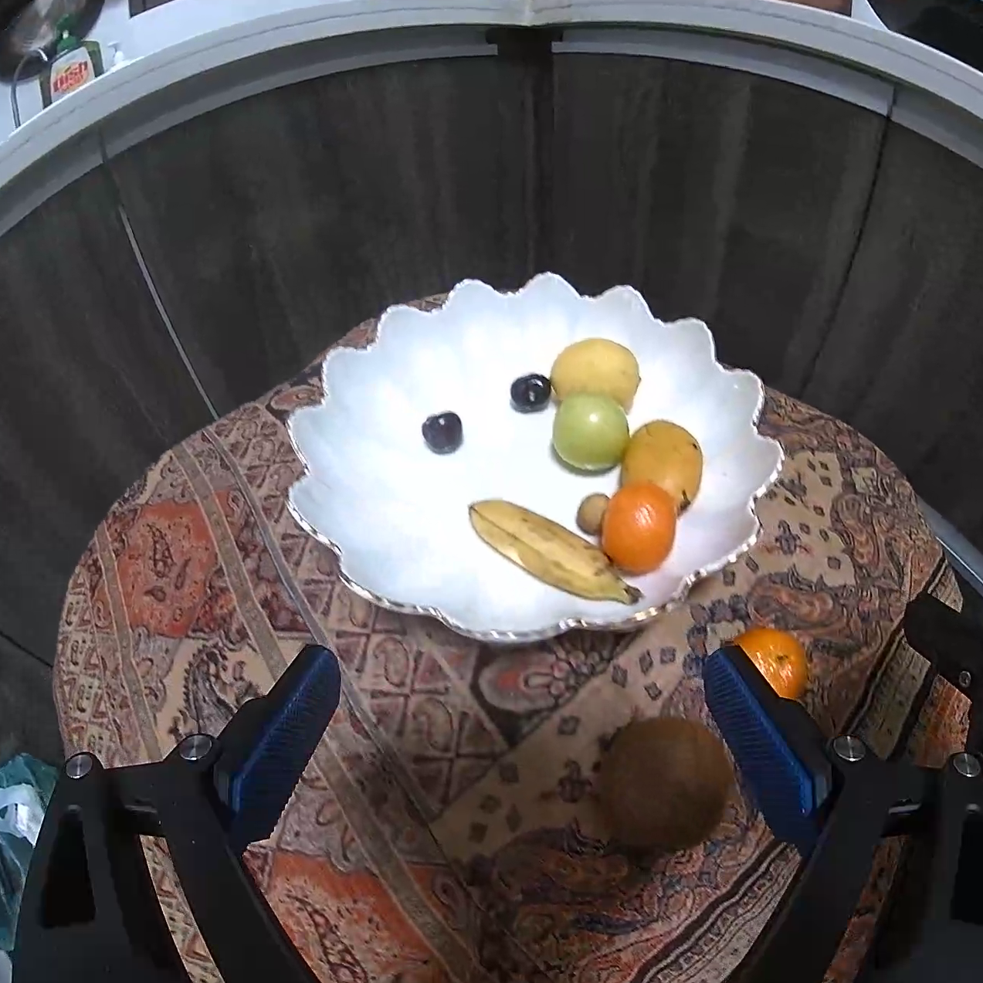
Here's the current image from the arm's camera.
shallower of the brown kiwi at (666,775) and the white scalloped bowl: the brown kiwi
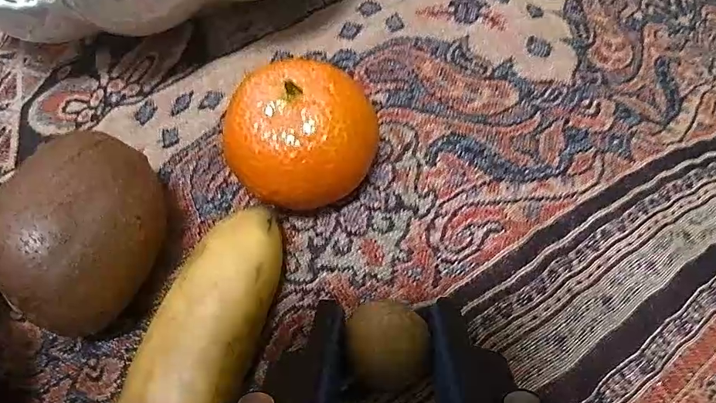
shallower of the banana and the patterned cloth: the banana
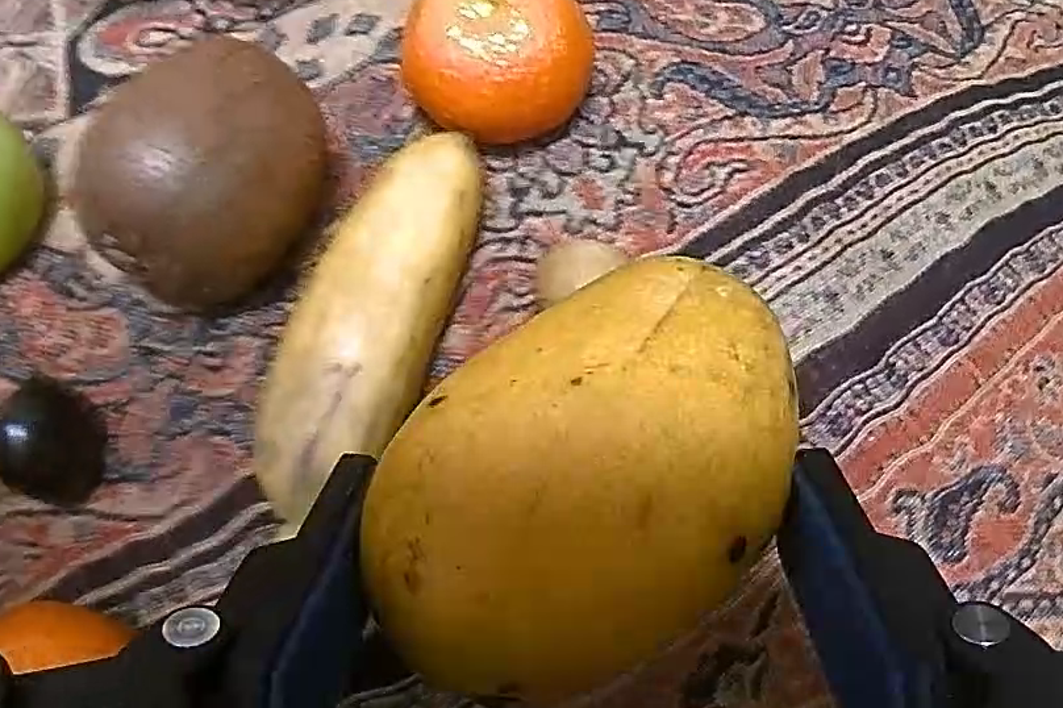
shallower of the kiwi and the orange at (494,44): the kiwi
